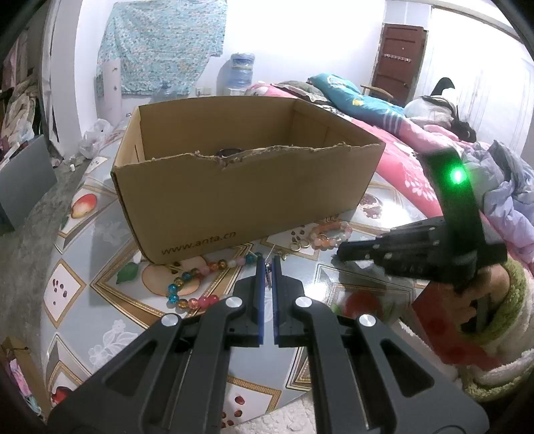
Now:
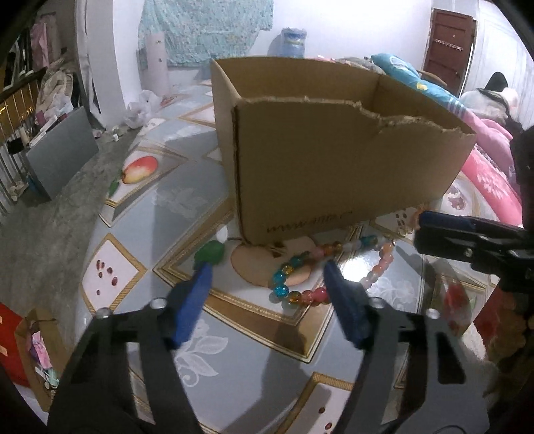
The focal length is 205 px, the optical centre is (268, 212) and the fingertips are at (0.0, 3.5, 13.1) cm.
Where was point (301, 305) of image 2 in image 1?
[190, 310]
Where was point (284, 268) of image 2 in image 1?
[176, 281]
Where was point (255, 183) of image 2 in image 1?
[139, 219]
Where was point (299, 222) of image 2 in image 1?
[186, 245]
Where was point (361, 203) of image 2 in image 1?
[245, 224]
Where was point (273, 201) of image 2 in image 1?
[156, 231]
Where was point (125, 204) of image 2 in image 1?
[72, 235]
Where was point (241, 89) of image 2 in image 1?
[150, 136]
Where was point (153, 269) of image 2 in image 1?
[90, 284]
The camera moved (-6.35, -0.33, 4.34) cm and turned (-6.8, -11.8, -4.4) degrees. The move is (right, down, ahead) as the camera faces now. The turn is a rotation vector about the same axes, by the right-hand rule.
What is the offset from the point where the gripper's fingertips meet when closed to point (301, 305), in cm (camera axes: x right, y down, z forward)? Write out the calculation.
In image 1: (190, 310)
Lens distortion: too large to triangulate
Depth: about 13.3 cm
Right of the camera: about 2.3 cm
Down from the camera: about 6.5 cm
Offset = (right, down, depth) - fingertips = (2.3, 6.5, 13.3) - (0.0, 3.5, 13.1) = (2.3, 3.0, 0.2) cm
Between the fingers? no
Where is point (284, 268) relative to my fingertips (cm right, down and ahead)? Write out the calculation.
In image 1: (176, 281)
Lens distortion: too large to triangulate
Depth: about 14.5 cm
Right of the camera = (x - centre x) * depth / focal length = (284 - 268) * 14.5 / 205 = 1.1 cm
Down from the camera = (y - centre y) * depth / focal length = (268 - 212) * 14.5 / 205 = 4.0 cm
Offset = (right, down, depth) - fingertips = (1.1, 4.0, 14.5) - (0.0, 3.5, 13.1) = (1.1, 0.5, 1.4) cm
Between the fingers? maybe
